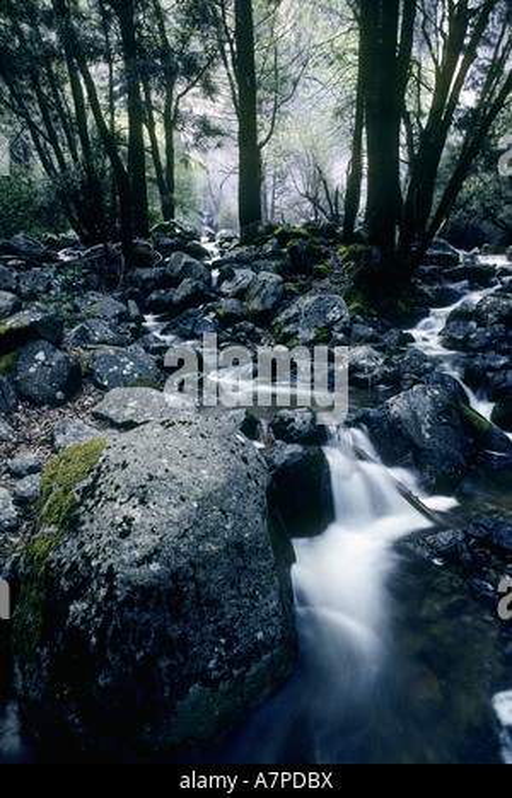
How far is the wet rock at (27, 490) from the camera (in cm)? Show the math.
Edges: (27, 475), (27, 504)
Actual size ~ 24.4 cm
Size in pixels = 504 - 475 = 29 px
Focal length ~ 380 px
Distance = focal length * actual size / size in pixels = 380 * 24.4 / 29 = 319.7 cm
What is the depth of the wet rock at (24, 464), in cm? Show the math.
Edges: (7, 465), (41, 465)
Actual size ~ 31.9 cm
Size in pixels = 41 - 7 = 34 px
Distance = focal length * actual size / size in pixels = 380 * 31.9 / 34 = 356.5 cm
